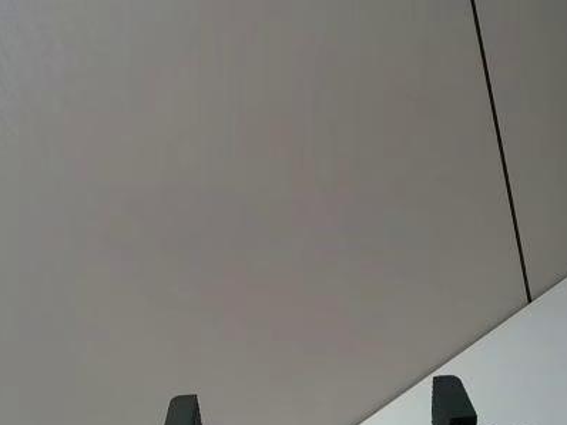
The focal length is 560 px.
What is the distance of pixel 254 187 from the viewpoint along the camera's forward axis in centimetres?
35.9

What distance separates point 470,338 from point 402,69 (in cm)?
23.5

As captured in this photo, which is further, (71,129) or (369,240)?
(369,240)

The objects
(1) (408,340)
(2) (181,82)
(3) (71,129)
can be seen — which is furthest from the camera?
(1) (408,340)

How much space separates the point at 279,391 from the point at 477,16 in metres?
0.322

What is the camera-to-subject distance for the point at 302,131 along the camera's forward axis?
1.221ft

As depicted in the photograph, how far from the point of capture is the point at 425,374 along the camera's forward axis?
453 mm

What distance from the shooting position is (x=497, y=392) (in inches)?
16.15

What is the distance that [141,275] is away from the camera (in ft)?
1.084

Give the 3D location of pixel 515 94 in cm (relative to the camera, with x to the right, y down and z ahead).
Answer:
(19.5, -9.9, 46.8)

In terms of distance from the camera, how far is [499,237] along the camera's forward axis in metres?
0.477

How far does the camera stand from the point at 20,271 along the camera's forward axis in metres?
0.299

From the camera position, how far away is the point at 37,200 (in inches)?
11.76

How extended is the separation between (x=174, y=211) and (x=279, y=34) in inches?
5.11

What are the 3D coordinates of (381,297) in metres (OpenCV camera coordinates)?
(0.073, 0.064, 0.421)

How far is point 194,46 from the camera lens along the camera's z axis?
330mm

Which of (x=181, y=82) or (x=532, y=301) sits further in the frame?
(x=532, y=301)

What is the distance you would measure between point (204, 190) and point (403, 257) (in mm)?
170

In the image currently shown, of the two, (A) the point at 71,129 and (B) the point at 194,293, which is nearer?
(A) the point at 71,129

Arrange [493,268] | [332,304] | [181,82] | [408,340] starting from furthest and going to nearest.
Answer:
[493,268]
[408,340]
[332,304]
[181,82]

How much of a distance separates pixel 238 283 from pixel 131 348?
7.6 cm

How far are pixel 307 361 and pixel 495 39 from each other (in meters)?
0.294

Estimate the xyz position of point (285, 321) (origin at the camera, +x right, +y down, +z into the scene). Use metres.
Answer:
(0.002, 0.074, 0.382)
